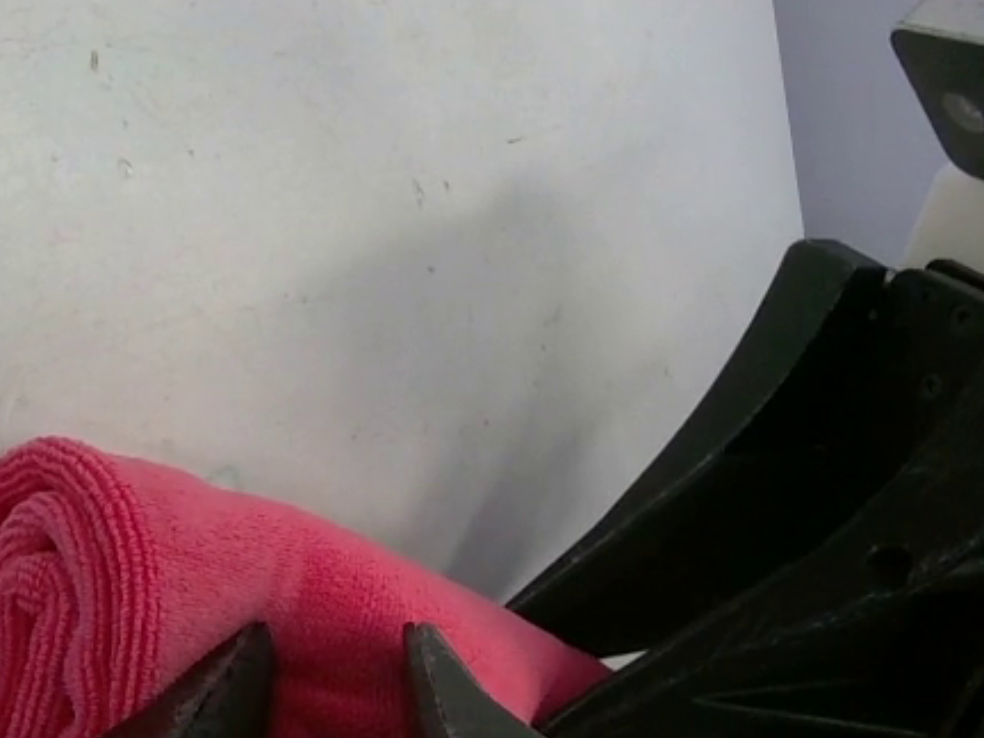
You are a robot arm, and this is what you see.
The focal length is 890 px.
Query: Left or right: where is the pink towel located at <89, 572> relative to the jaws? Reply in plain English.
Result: To center on the pink towel located at <89, 572>, the arm must translate left.
